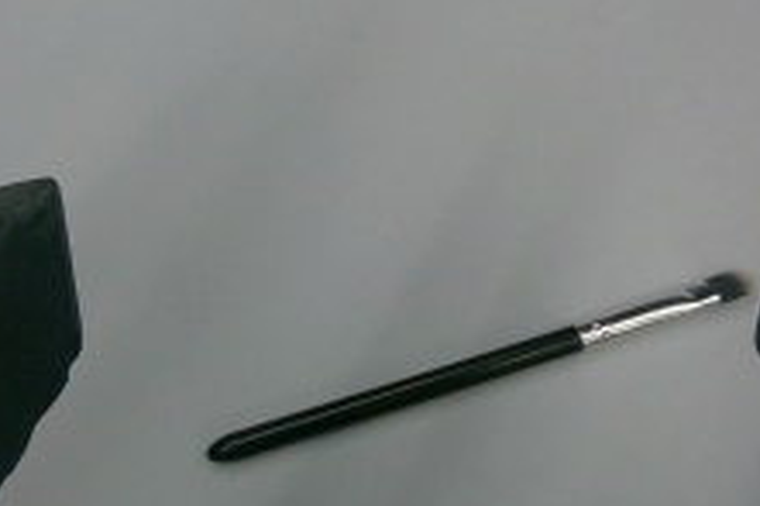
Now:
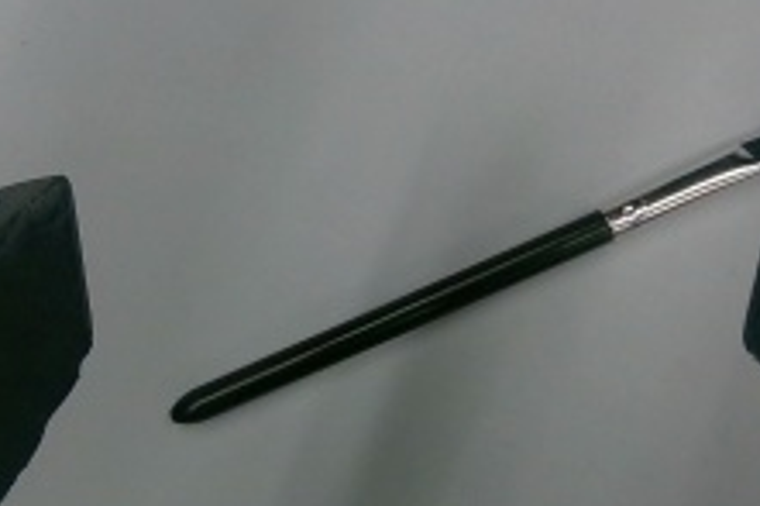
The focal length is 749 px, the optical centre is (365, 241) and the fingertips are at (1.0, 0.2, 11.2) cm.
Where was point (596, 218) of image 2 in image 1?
[571, 330]
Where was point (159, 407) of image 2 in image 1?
[197, 446]
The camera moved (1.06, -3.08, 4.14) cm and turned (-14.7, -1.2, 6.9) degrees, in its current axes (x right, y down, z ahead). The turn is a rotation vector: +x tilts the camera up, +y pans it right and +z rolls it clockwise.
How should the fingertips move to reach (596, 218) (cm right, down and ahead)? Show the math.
Same point in image 1: (571, 330)
Lens distortion: small
Without the rotation = (571, 330) rotated by (14.7, 1.2, -6.9) degrees = (587, 110)
Disparity in y = 110 - 218 = -108 px
Pixels from centre = 110 - 241 = -131 px
Depth = (focal length * move down - pixels from centre * move ahead) / disparity = (749 * (-3.08) - (-131) * 4.14) / (-108) = (-2306.92 - (-542.34)) / (-108) = -1764.58 / (-108) = 16.3 cm
Right of the camera = (x - centre x) * depth / focal length = (596 - 365) * 16.3 / 749 = 5.0 cm
Down from the camera = (y - centre y) * depth / focal length = (218 - 241) * 16.3 / 749 = -0.5 cm
Offset = (right, down, depth) - fingertips = (5.0, -0.5, 16.3) - (1.0, 0.2, 11.2) = (4.0, -0.7, 5.1) cm
Between the fingers? no
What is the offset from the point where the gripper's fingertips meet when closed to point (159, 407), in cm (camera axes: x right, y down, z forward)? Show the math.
Same point in image 1: (197, 446)
Lens distortion: small
Without the rotation = (197, 446) rotated by (14.7, 1.2, -6.9) degrees = (233, 266)
Disparity in y = 266 - 407 = -141 px
Pixels from centre = 266 - 241 = 25 px
Depth = (focal length * move down - pixels from centre * move ahead) / disparity = (749 * (-3.08) - 25 * 4.14) / (-141) = (-2306.92 - 103.5) / (-141) = -2410.42 / (-141) = 17.1 cm
Right of the camera = (x - centre x) * depth / focal length = (159 - 365) * 17.1 / 749 = -4.7 cm
Down from the camera = (y - centre y) * depth / focal length = (407 - 241) * 17.1 / 749 = 3.8 cm
Offset = (right, down, depth) - fingertips = (-4.7, 3.8, 17.1) - (1.0, 0.2, 11.2) = (-5.7, 3.6, 5.9) cm
Between the fingers? no
